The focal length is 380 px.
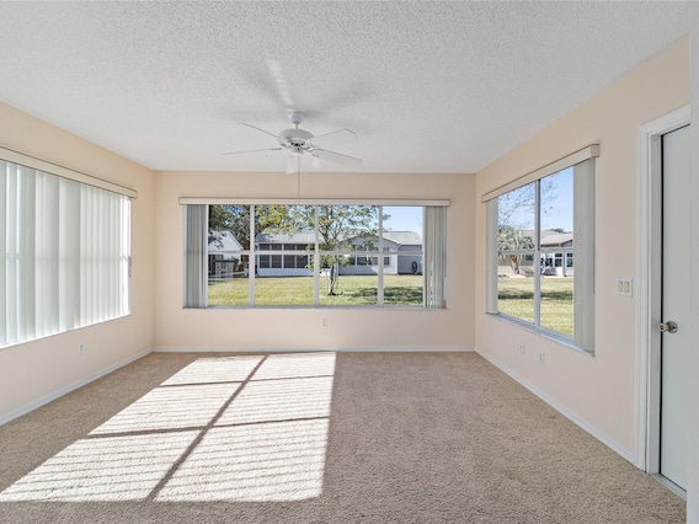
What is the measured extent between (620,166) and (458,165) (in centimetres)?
239

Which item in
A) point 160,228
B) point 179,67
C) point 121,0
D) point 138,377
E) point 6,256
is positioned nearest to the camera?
point 121,0

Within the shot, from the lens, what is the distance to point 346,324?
531cm

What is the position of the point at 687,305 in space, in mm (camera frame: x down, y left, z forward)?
(246, -1901, 2098)

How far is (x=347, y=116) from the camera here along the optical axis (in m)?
3.23

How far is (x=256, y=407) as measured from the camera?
3.33 meters

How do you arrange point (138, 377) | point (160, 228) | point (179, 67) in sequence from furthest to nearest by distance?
point (160, 228)
point (138, 377)
point (179, 67)

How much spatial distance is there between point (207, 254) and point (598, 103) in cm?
478

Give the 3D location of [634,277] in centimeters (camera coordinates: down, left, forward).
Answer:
(10, -187, 245)

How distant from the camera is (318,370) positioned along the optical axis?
14.4 ft

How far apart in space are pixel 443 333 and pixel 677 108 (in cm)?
376

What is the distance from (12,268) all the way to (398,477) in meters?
3.38

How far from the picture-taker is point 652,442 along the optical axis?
2.32 metres

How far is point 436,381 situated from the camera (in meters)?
4.01

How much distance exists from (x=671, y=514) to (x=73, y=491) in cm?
324

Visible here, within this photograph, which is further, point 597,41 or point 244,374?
point 244,374

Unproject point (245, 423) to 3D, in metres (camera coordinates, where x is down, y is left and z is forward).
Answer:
(1.29, 0.83, 3.02)

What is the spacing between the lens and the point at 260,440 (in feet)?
8.98

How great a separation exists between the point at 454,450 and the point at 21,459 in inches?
112

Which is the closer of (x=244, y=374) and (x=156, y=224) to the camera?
(x=244, y=374)

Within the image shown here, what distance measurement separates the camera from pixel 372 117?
10.7ft

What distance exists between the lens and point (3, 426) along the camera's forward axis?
2.97 meters
